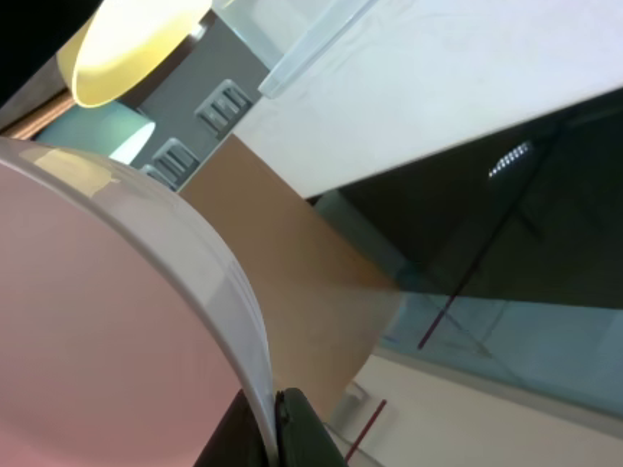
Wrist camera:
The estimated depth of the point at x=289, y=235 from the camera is 116.1 centimetres.
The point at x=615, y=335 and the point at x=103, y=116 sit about 238.9 centimetres from each other.
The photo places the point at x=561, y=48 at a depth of 50.4 centimetres.
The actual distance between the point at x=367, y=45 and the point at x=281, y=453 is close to 64.9 centimetres.
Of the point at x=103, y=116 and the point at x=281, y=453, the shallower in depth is the point at x=281, y=453.
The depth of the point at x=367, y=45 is 64.5 centimetres.
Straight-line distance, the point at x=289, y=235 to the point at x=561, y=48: 75.3 centimetres.
